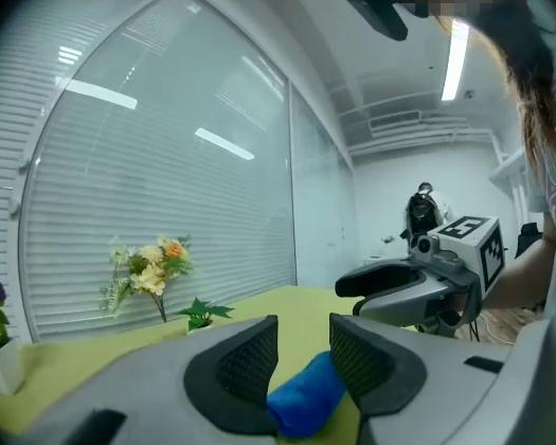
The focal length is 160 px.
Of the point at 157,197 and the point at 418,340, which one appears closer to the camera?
the point at 418,340

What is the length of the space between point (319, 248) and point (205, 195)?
3.061 ft

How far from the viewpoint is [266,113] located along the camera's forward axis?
2.842ft

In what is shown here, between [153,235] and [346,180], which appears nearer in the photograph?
[153,235]

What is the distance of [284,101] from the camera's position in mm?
1048

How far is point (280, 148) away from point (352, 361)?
40.30 inches

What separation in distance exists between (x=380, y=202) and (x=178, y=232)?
294.6cm

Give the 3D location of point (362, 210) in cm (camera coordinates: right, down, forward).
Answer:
(152.0, -24.1, 264.0)

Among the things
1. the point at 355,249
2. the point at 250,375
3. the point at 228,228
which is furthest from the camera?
the point at 355,249

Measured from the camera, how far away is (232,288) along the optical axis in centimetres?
57.7

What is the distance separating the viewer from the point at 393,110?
1948 millimetres

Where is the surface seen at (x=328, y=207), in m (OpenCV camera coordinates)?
(0.494, -0.156, 1.510)

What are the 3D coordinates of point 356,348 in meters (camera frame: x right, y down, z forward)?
(0.042, 0.070, 0.066)

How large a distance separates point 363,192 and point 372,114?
1384 mm

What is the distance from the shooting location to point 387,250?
2267mm

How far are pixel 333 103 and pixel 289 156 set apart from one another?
200.4 centimetres

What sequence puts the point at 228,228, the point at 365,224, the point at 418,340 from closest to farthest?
the point at 418,340 → the point at 228,228 → the point at 365,224

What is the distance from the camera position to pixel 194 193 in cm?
51.3

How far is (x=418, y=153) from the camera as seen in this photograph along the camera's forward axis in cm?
219.5

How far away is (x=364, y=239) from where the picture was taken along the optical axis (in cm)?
251.9

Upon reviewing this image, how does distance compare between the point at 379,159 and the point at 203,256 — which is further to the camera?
the point at 379,159

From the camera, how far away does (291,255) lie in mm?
906

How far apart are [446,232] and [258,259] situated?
0.66 meters
